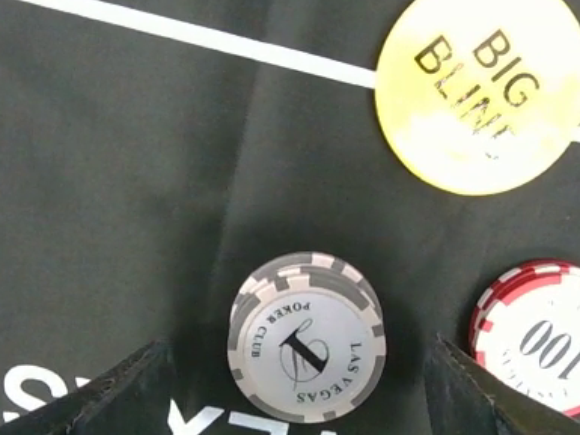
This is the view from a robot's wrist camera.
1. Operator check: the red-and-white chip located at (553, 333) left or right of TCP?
right
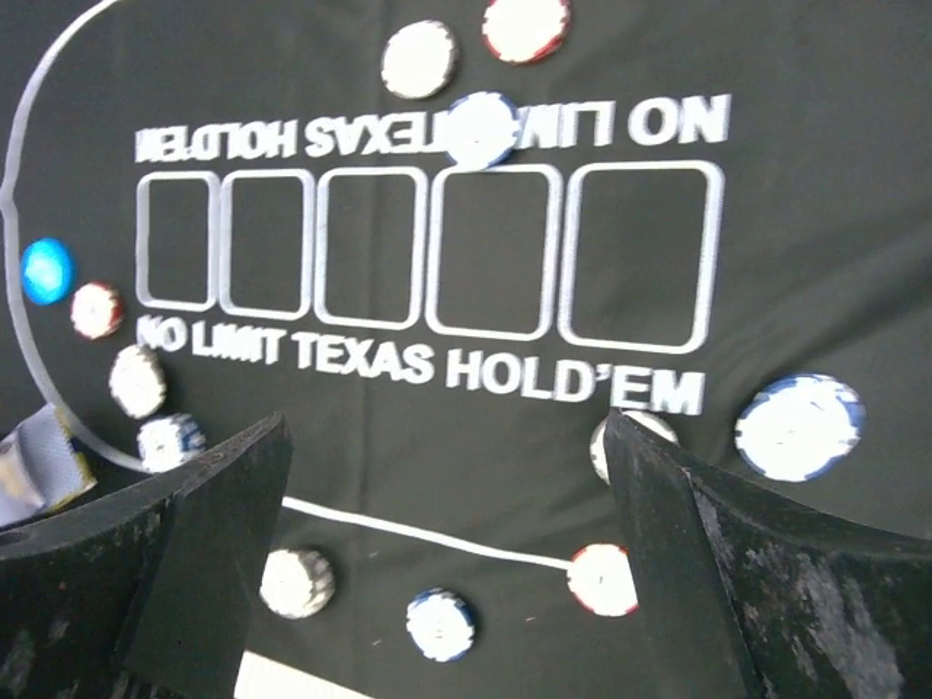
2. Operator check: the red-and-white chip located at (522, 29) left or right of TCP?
right
